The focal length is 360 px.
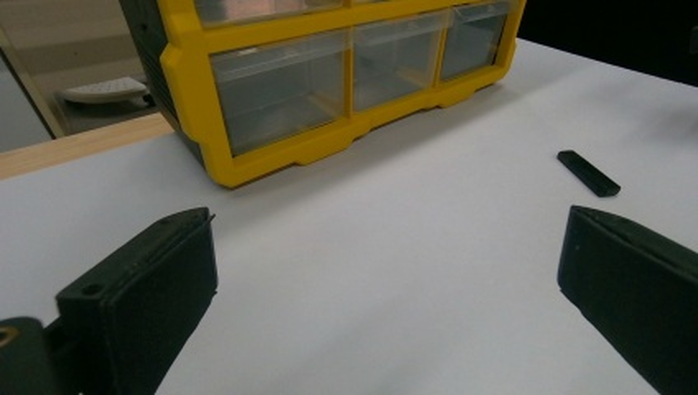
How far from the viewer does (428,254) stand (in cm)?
24.3

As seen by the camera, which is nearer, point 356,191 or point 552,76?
point 356,191

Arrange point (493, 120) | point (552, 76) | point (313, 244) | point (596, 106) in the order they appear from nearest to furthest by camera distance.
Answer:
point (313, 244) → point (493, 120) → point (596, 106) → point (552, 76)

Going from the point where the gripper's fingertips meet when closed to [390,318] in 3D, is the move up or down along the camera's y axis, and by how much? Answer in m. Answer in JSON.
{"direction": "down", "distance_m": 0.062}

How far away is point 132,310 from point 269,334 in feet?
0.482

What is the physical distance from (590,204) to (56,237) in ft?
1.321

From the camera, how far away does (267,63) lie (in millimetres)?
246

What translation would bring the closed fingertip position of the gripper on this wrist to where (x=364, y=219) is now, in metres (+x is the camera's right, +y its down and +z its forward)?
(0.001, 0.009, 0.154)

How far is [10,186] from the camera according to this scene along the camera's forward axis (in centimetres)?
29.0

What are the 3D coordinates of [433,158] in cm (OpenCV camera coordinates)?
(7.8, -3.6, 33.1)

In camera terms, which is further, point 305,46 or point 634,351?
point 305,46

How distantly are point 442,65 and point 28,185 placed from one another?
0.398m

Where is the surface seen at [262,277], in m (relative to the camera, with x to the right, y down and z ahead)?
(-0.055, 0.050, 0.226)

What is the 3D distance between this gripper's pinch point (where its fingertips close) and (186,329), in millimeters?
62

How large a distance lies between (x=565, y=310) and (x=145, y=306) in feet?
0.746

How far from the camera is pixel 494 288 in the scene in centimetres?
22.2

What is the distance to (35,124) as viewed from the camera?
110.2 centimetres

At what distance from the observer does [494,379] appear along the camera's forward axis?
0.591 feet

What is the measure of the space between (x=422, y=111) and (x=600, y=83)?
0.274 meters

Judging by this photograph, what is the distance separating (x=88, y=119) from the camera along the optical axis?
1.553 meters

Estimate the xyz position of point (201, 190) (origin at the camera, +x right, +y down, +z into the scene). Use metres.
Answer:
(-0.120, -0.006, 0.289)

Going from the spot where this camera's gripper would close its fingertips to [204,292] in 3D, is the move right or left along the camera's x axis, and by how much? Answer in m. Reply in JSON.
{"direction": "left", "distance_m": 0.044}

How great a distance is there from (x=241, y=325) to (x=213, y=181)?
140mm

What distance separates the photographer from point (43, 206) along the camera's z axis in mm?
272

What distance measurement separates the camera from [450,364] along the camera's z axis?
18.5 centimetres

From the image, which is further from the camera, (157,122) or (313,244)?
(157,122)

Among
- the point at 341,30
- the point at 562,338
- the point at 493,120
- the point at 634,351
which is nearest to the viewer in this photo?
the point at 634,351
